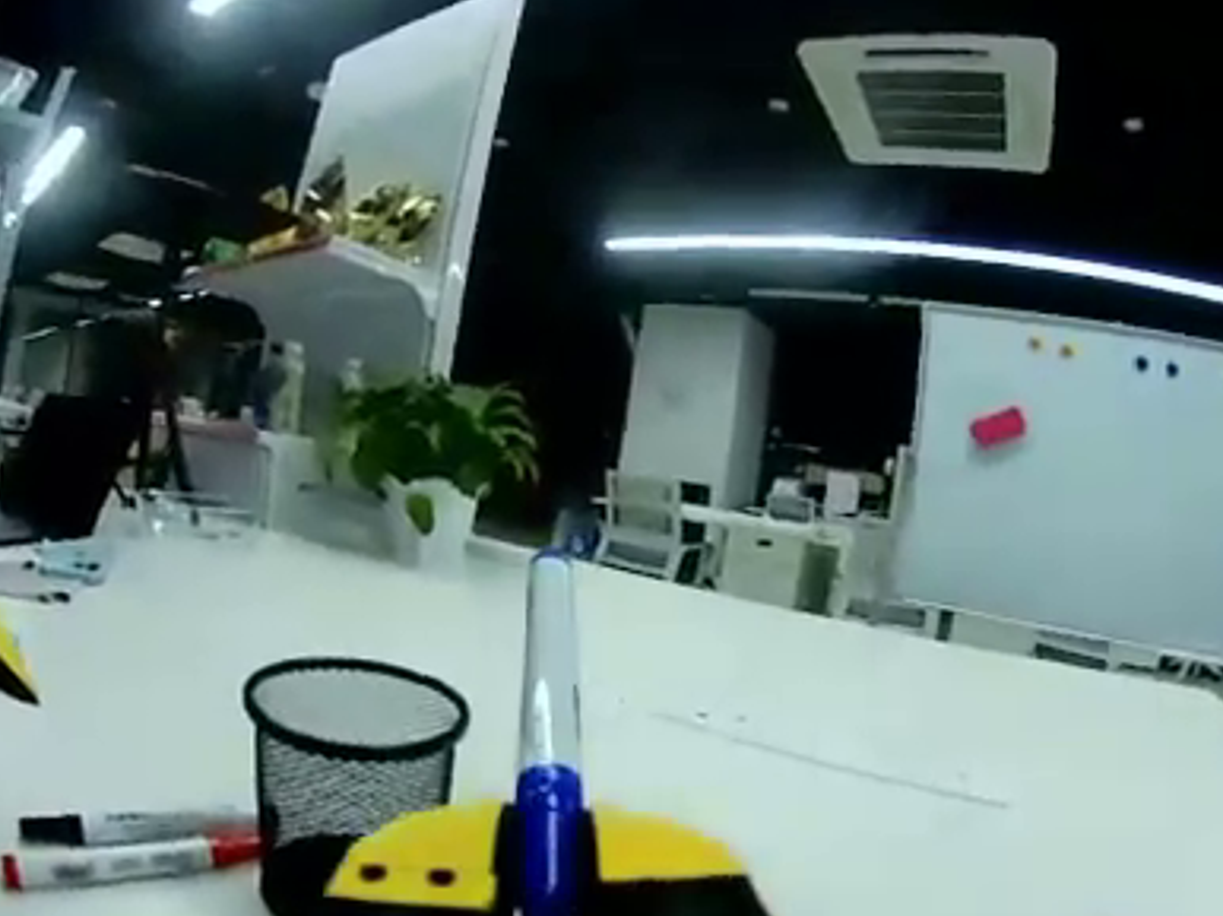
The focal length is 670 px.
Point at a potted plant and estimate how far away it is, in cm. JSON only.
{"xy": [432, 442], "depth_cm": 97.4}
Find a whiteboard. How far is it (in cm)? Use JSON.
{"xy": [1037, 521], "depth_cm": 99.8}
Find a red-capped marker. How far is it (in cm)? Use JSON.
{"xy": [169, 860], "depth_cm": 21.7}
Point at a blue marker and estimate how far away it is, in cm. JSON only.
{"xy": [549, 705], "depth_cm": 14.3}
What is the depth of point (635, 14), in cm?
212.1
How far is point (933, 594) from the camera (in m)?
1.114
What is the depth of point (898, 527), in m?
1.169
